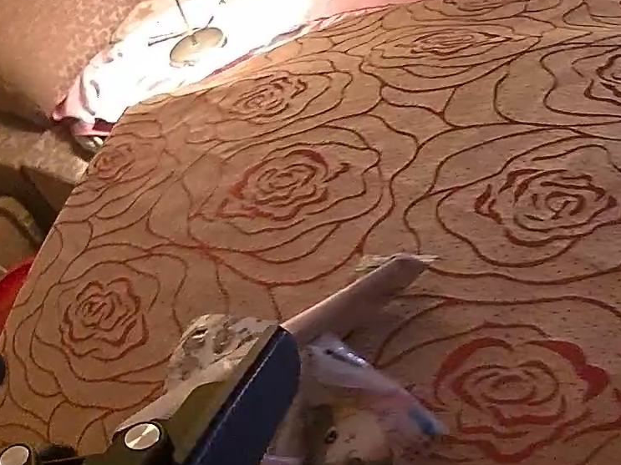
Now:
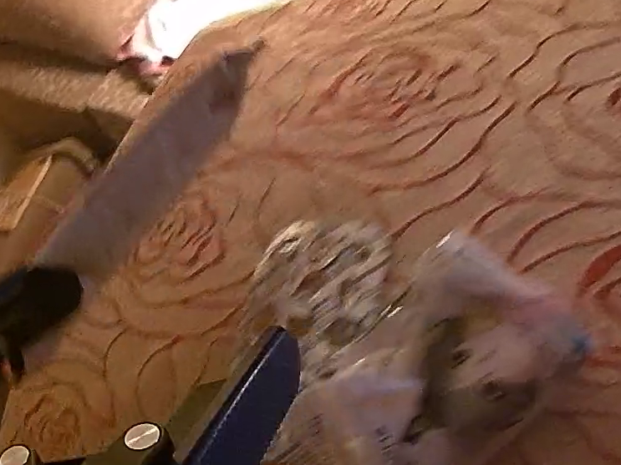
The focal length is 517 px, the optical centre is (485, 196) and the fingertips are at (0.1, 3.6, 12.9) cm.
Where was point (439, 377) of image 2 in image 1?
[313, 453]
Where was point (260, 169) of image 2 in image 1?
[175, 261]
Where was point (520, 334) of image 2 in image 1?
[378, 420]
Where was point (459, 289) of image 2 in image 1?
[328, 382]
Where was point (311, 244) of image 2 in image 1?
[217, 334]
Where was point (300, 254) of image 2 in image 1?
[208, 343]
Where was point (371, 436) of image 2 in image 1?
out of view
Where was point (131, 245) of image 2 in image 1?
[66, 323]
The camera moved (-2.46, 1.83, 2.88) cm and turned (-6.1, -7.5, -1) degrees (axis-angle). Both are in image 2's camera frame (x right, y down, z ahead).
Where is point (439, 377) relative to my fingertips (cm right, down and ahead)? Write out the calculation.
Same point in image 1: (313, 453)
Lens distortion: too large to triangulate
Estimated depth ~ 13.3 cm
Right of the camera ~ -1.2 cm
Down from the camera ~ 4.9 cm
Offset = (right, down, depth) - fingertips = (-1.2, 4.9, 13.3) - (0.1, 3.6, 12.9) = (-1.3, 1.3, 0.4) cm
Between the fingers? maybe
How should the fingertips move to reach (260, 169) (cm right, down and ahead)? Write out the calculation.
Same point in image 1: (175, 261)
Lens distortion: too large to triangulate
Estimated depth ~ 23.9 cm
Right of the camera ~ -11.2 cm
Down from the camera ~ -1.3 cm
Offset = (right, down, depth) - fingertips = (-11.2, -1.3, 23.9) - (0.1, 3.6, 12.9) = (-11.3, -4.9, 11.0) cm
Between the fingers? no
